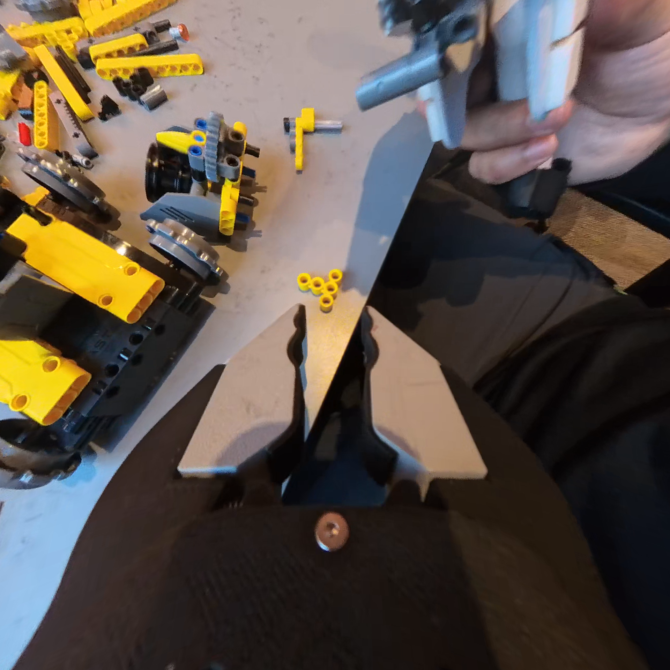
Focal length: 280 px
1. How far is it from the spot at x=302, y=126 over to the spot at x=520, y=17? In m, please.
0.12m.
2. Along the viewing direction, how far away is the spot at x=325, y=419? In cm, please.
16cm.
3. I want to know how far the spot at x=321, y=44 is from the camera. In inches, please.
8in.
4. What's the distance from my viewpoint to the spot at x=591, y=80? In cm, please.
13cm.
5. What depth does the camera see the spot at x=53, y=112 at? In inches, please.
7in.
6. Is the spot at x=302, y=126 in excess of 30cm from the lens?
No.
